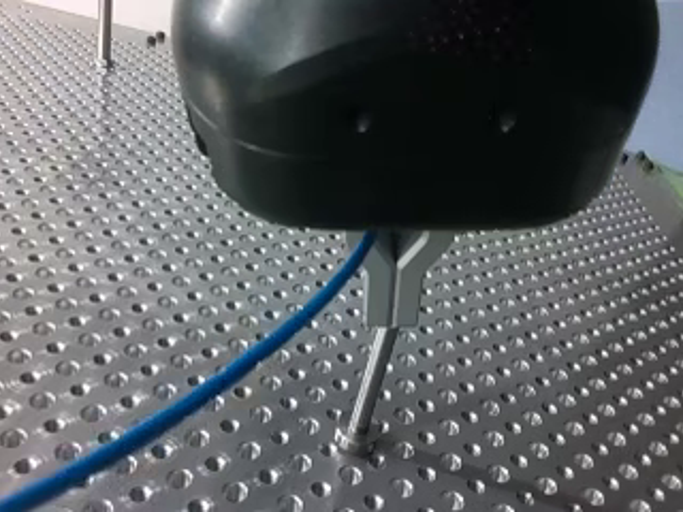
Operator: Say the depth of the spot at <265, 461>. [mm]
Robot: Maybe 242mm.
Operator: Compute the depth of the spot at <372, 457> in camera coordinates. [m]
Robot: 0.256m.
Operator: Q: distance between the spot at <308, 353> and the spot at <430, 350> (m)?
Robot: Best guess: 0.065m.
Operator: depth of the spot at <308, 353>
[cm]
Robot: Around 30.4cm.
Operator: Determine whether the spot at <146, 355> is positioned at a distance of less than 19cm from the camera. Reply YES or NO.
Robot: NO
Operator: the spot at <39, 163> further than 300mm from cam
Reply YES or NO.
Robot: YES
